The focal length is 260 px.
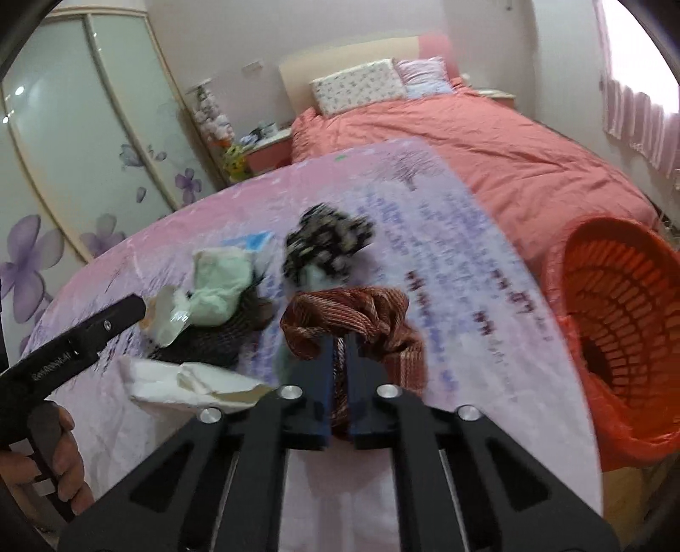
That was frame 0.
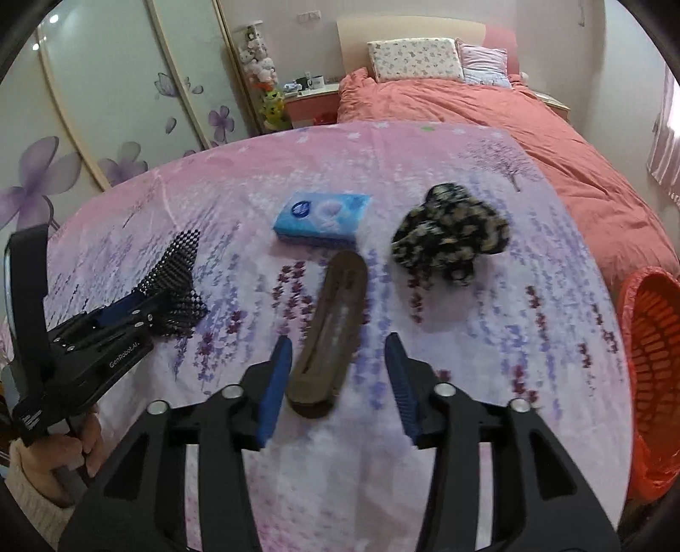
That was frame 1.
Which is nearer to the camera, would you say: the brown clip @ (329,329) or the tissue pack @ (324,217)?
the brown clip

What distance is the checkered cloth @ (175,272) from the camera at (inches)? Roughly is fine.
8 inches

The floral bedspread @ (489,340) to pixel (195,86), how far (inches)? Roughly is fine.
73 inches

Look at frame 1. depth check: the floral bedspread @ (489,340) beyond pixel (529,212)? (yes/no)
no

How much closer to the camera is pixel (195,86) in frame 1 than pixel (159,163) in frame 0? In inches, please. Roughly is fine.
7 inches

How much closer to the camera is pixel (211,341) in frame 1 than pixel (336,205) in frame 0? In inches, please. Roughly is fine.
5 inches

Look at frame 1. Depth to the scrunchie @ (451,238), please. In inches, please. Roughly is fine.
6 inches

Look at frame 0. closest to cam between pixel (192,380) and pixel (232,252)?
pixel (192,380)

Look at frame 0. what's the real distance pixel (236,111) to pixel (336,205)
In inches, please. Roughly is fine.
84 inches

